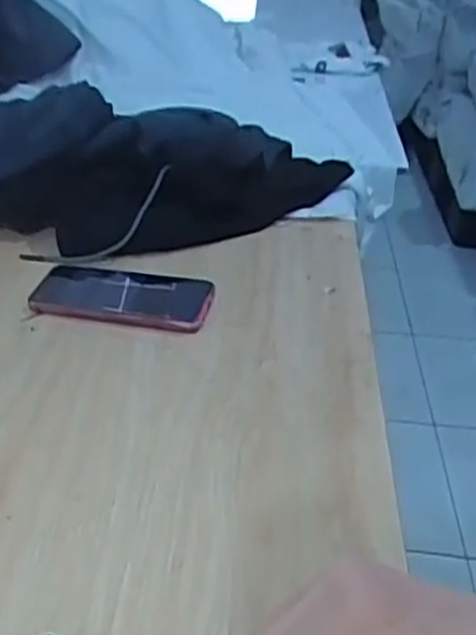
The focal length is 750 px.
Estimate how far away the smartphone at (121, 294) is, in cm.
69.8
